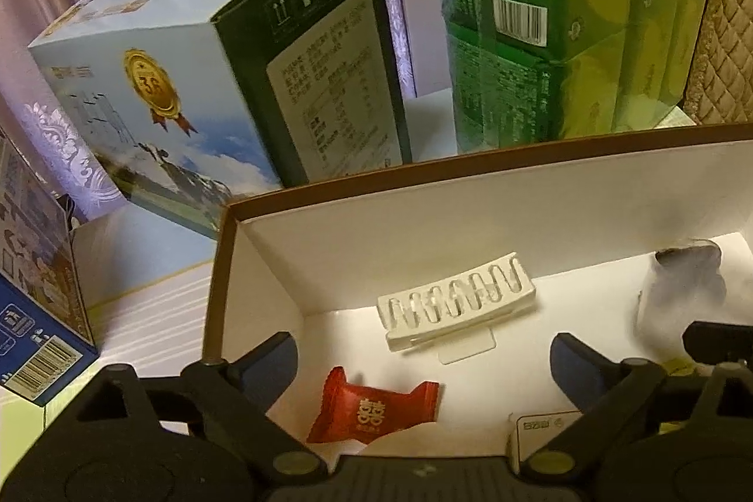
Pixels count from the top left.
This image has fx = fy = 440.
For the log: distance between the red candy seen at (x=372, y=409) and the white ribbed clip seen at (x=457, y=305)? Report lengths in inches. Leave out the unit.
2.8
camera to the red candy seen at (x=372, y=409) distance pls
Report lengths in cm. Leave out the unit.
21.6
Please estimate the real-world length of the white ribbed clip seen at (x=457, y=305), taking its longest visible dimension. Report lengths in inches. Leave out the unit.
3.2
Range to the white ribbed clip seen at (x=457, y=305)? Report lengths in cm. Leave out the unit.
23.0
